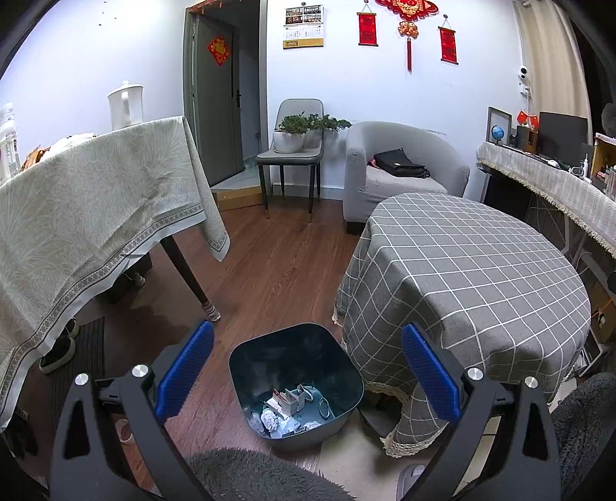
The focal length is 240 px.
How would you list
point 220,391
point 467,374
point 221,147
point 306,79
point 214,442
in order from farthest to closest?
point 221,147, point 306,79, point 220,391, point 214,442, point 467,374

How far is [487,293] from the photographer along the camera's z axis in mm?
226

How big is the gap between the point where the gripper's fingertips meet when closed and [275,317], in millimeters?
792

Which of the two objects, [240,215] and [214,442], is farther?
[240,215]

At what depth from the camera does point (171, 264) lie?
46.41 inches

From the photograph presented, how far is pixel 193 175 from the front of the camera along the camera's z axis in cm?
52.4

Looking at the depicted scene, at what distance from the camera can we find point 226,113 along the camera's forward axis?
2283mm

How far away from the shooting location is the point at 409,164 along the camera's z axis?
4.307 ft

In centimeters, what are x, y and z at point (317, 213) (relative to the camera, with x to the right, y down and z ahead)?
(8.1, -30.0, 167.9)

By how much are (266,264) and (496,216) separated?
1011 mm

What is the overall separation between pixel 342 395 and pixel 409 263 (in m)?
0.40

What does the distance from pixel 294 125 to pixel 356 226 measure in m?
0.76

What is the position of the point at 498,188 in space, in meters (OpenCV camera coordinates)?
(1.378, -0.483, 1.230)

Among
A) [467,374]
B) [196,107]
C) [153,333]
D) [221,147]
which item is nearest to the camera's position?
[467,374]

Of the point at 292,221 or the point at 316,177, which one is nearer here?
the point at 292,221

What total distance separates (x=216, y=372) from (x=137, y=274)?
0.70 metres

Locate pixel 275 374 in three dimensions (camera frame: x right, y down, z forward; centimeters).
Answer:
(-8.3, 32.4, 58.3)

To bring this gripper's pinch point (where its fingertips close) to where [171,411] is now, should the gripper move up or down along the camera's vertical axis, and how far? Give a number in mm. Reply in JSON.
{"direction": "down", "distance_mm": 22}

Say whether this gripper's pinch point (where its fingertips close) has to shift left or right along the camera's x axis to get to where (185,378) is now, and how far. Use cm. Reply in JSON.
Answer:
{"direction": "left", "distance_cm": 4.9}

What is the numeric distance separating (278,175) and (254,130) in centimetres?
142.7

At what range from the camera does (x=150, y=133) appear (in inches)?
15.12

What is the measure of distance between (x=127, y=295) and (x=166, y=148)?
0.90 meters

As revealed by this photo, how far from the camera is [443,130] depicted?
1394 millimetres

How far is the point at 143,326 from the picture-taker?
0.80m

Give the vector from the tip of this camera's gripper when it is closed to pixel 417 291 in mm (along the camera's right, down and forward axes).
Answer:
(125, 5, 113)

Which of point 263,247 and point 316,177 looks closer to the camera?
point 263,247

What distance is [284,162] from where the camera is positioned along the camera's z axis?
1.38 metres
